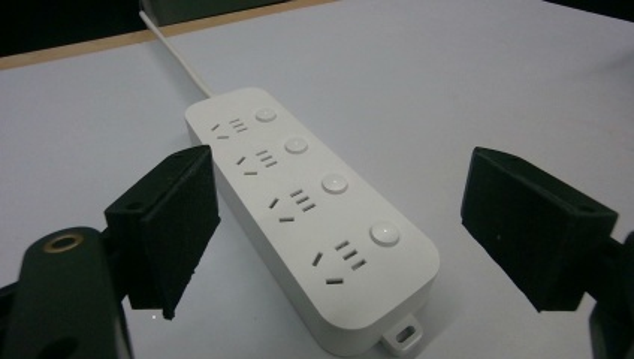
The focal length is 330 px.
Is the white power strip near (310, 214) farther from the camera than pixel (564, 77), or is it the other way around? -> pixel (564, 77)
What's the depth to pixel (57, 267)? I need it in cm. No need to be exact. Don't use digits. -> six centimetres
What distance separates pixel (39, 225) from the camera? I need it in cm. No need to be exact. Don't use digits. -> twenty-one centimetres
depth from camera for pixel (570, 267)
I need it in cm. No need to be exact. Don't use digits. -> seven centimetres
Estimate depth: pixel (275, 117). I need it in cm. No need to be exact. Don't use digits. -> twenty-four centimetres
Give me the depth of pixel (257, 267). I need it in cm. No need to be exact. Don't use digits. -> nineteen centimetres
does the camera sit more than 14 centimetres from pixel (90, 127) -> yes
